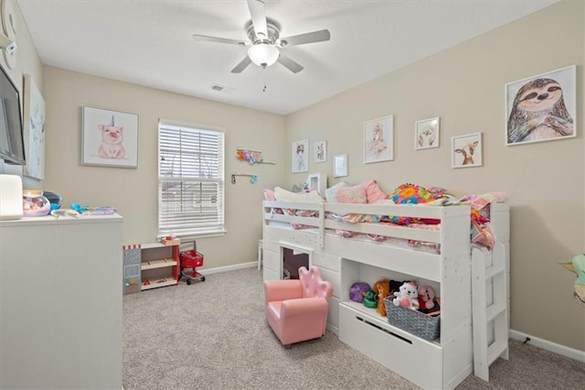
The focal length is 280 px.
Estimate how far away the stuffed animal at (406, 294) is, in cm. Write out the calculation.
Opposite edges: (408, 281), (408, 308)
True size ~ 17.3 cm
Size in the image = 308 - 281 = 27 px
Distance = focal length * true size / size in the image = 280 * 17.3 / 27 = 179.4 cm
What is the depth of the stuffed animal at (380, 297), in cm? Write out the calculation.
Opposite edges: (381, 279), (383, 316)
True size ~ 27.7 cm
Size in the image = sqrt((383 - 381)**2 + (316 - 279)**2) = 37 px
Distance = focal length * true size / size in the image = 280 * 27.7 / 37 = 209.6 cm
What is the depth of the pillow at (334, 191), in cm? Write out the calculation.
Opposite edges: (342, 181), (328, 202)
True size ~ 29.9 cm
Size in the image = sqrt((342 - 328)**2 + (202 - 181)**2) = 25 px
Distance = focal length * true size / size in the image = 280 * 29.9 / 25 = 334.9 cm
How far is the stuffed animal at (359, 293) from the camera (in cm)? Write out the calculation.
Opposite edges: (349, 290), (371, 289)
True size ~ 17.5 cm
Size in the image = sqrt((371 - 349)**2 + (290 - 289)**2) = 22 px
Distance = focal length * true size / size in the image = 280 * 17.5 / 22 = 222.7 cm
